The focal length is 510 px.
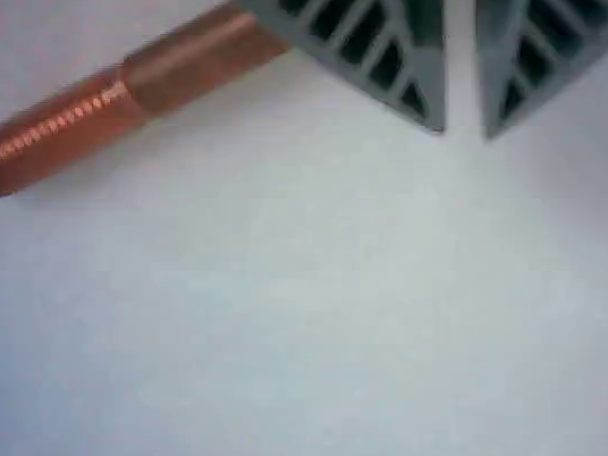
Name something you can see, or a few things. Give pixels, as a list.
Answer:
- bare bolt (112,104)

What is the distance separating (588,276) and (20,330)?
0.182m

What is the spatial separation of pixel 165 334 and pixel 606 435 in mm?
143

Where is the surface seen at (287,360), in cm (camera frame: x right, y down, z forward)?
(-0.5, 4.1, 15.8)

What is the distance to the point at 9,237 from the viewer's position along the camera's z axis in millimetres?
156

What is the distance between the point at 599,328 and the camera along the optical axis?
0.569 feet

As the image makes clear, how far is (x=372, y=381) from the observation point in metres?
0.160

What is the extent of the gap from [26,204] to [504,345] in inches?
6.19

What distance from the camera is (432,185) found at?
0.177 metres

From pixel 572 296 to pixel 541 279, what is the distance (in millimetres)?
12

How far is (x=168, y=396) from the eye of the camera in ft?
0.497

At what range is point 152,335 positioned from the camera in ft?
0.507

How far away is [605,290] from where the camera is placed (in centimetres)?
17.7

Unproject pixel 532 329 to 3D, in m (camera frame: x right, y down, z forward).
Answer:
(0.074, 0.033, 0.171)

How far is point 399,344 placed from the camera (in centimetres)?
16.4
